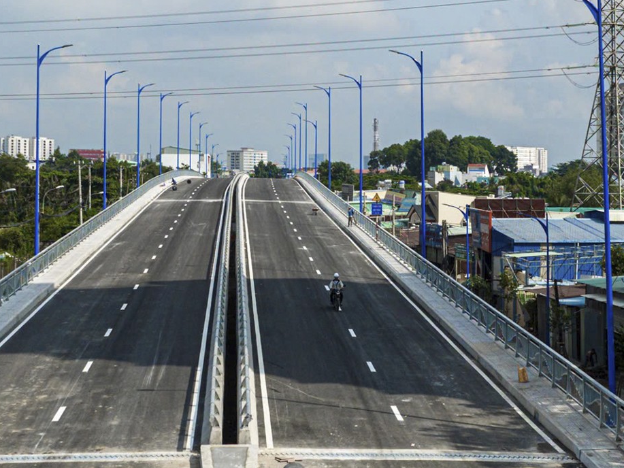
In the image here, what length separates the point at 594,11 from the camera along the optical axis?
99.4 ft

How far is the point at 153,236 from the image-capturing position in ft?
225

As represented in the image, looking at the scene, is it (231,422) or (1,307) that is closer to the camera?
(231,422)

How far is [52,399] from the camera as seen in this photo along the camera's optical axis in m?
28.5

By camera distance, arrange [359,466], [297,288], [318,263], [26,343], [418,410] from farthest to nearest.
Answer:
[318,263], [297,288], [26,343], [418,410], [359,466]

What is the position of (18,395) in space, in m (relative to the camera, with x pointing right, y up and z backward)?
(-8.81, -4.86, -28.88)

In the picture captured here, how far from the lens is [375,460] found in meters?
23.5

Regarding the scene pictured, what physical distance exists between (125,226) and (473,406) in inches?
1948

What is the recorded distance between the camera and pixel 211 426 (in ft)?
78.9

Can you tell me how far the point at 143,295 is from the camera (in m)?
46.0

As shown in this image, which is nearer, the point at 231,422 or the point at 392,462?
the point at 392,462

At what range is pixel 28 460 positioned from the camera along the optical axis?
2282 cm

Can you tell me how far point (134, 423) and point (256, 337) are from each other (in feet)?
39.6

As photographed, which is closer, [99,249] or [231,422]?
[231,422]

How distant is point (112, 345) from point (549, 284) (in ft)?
72.1

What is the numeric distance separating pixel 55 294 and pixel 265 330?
1266cm

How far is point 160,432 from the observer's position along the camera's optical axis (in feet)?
82.8

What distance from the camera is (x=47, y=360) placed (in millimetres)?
33467

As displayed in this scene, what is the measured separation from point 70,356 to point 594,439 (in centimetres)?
1795

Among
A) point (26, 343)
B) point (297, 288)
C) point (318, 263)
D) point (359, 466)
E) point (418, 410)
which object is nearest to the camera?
point (359, 466)

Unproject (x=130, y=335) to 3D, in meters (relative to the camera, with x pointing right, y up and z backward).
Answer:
(-7.00, -3.91, -37.60)

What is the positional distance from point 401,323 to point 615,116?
139 ft

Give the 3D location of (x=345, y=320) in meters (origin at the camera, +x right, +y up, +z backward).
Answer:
(1.36, -3.62, -41.65)
